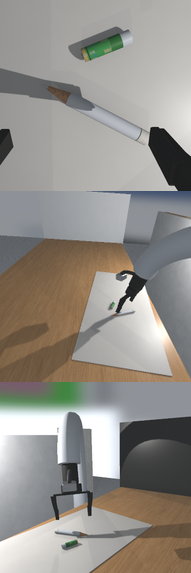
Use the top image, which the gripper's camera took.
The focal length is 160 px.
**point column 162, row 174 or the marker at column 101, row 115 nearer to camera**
The marker at column 101, row 115.

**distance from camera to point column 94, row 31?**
16.2cm.

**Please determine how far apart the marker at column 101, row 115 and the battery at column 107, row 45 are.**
6.8cm.

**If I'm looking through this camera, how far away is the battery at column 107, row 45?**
15.0cm.

